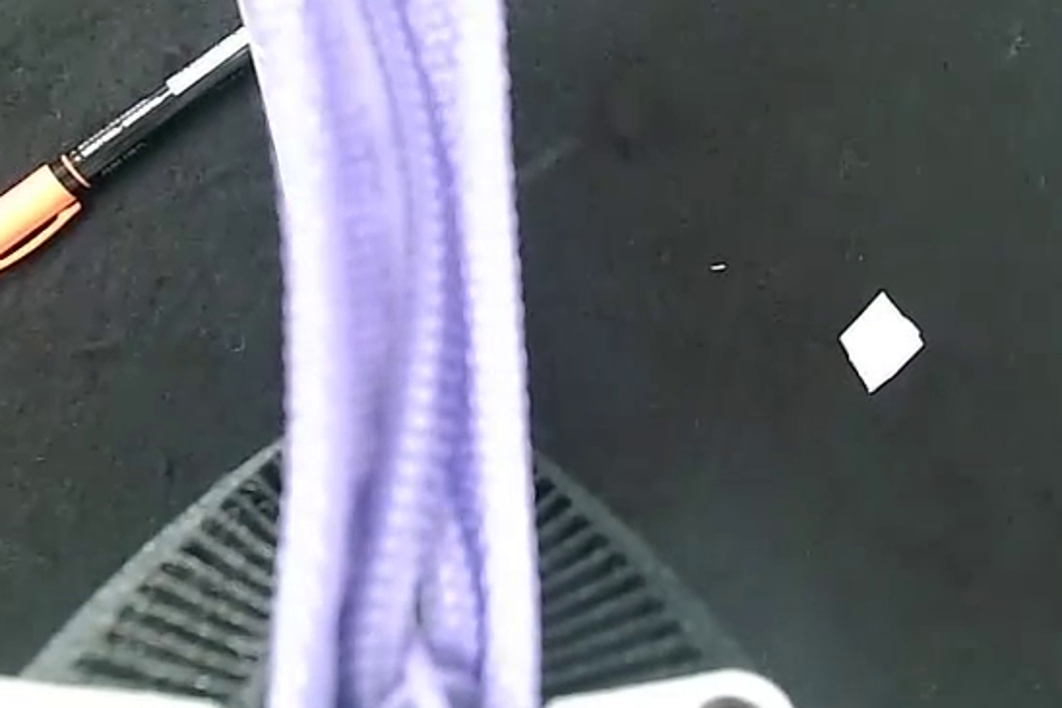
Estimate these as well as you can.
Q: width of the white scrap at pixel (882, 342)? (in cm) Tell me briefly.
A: The width of the white scrap at pixel (882, 342) is 2.2 cm.
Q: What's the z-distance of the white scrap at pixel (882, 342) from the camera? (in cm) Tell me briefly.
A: The white scrap at pixel (882, 342) has a depth from the camera of 26.4 cm.
